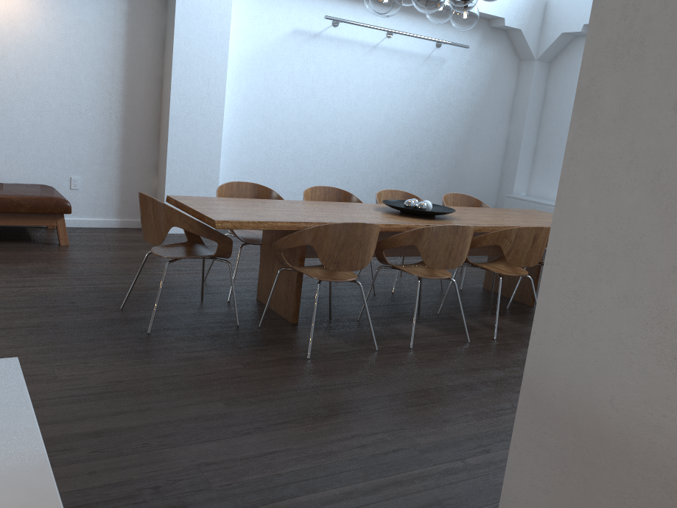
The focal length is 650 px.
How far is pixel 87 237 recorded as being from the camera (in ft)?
21.1

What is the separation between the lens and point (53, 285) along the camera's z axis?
4762mm

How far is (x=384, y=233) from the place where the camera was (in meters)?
5.11

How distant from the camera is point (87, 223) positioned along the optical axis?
6.93 metres

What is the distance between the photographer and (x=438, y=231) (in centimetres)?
425

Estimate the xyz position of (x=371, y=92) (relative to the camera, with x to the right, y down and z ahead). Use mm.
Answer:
(424, -2063, 8388)

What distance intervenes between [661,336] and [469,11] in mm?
4398

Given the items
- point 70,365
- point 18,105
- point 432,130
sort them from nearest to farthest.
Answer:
point 70,365 → point 18,105 → point 432,130

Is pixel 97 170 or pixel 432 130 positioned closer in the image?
pixel 97 170

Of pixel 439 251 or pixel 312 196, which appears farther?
pixel 312 196

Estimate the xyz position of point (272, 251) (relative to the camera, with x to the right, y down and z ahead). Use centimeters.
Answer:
(-49, -2, 479)

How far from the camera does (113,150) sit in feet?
22.7

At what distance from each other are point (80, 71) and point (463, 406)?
5213 millimetres

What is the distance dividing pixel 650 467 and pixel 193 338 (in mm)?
2989

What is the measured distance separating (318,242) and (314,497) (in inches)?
67.1

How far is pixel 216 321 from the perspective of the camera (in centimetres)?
441

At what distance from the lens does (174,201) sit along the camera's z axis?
4529 millimetres

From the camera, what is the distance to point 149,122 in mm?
7040

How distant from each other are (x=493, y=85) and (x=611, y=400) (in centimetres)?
843

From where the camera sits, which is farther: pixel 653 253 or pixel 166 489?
pixel 166 489

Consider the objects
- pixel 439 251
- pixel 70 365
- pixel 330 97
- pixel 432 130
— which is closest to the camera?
pixel 70 365

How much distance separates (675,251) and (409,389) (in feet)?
7.59

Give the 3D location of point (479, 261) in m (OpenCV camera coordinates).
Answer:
(1.64, 0.09, 7.60)
